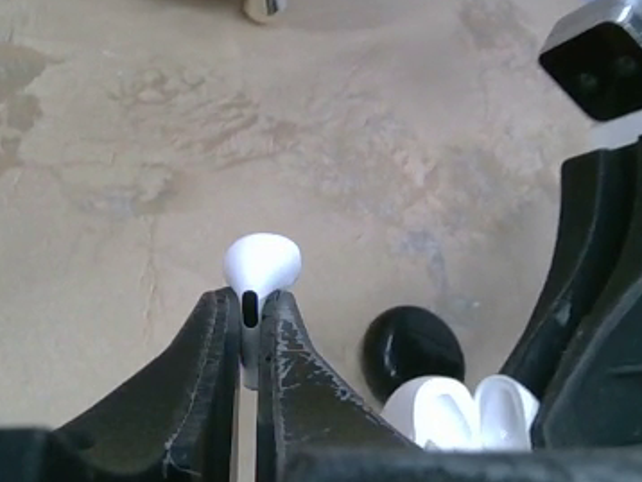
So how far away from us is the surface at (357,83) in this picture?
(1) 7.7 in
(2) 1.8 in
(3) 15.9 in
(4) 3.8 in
(3) 15.9 in

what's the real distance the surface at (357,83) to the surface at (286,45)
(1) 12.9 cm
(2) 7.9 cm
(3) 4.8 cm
(3) 4.8 cm

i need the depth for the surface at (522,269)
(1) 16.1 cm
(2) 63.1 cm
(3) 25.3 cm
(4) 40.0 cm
(4) 40.0 cm

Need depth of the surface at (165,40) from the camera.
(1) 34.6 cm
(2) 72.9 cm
(1) 34.6 cm

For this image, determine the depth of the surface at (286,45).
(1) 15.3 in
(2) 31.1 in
(1) 15.3 in

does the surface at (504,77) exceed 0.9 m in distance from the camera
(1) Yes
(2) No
(2) No

